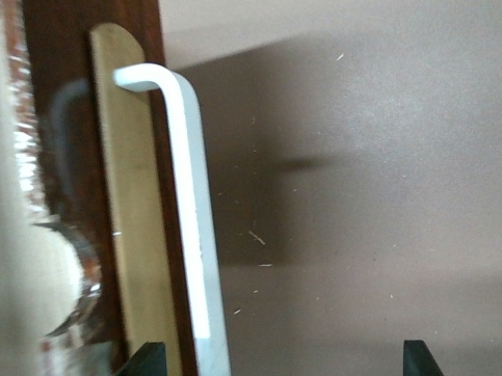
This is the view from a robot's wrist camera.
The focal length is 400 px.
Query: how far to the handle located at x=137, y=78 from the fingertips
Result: Around 13.0 centimetres
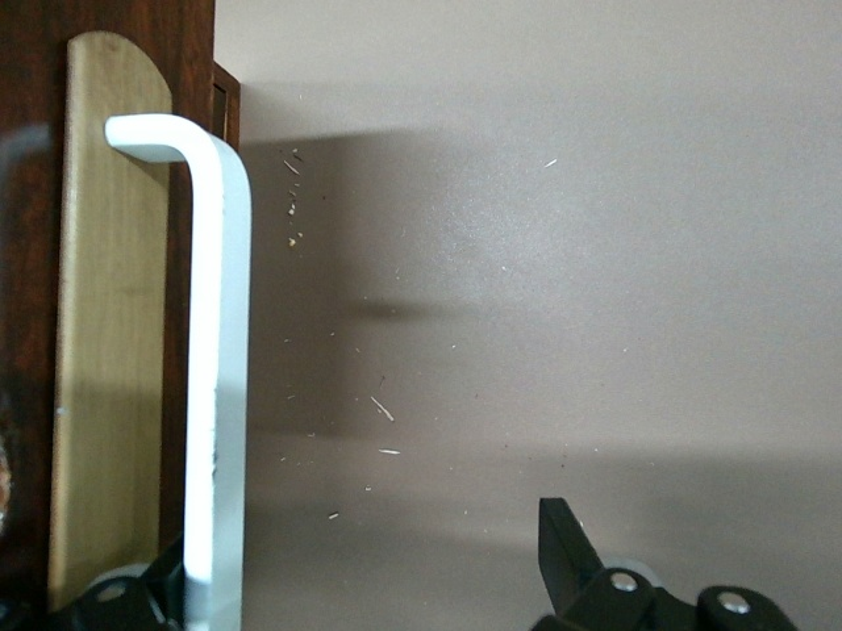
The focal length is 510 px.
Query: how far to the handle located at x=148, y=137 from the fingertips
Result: Around 12.7 centimetres
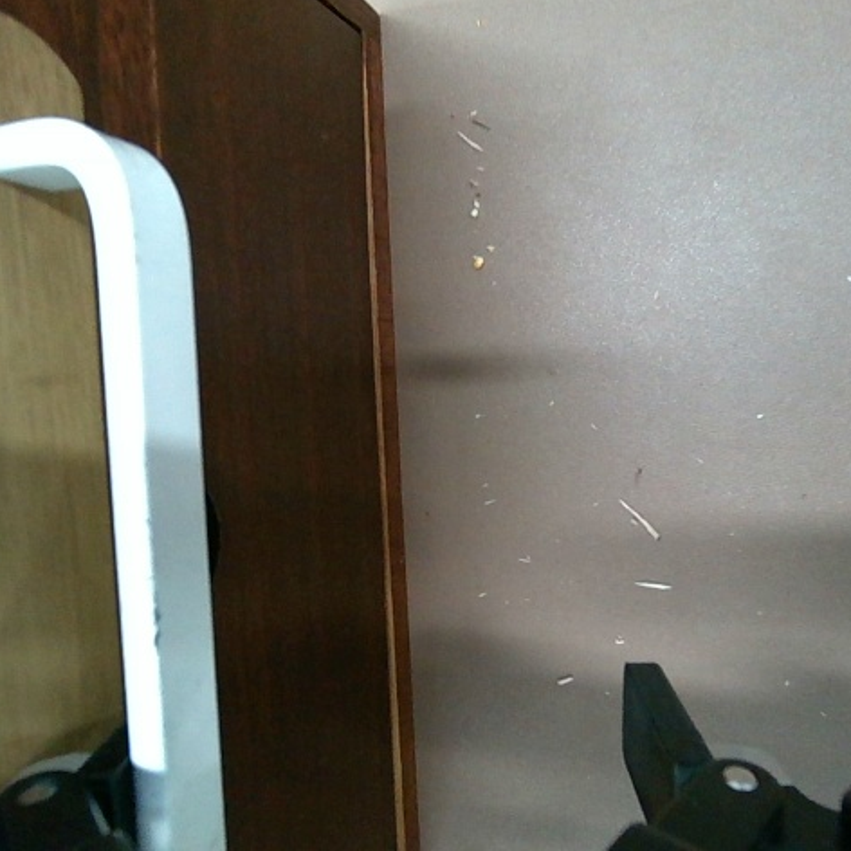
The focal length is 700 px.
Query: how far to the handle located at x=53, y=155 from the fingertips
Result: Around 13.0 centimetres
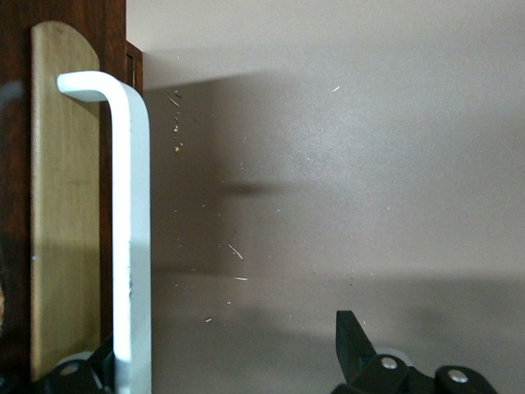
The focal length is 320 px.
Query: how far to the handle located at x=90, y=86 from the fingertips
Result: Around 12.7 centimetres
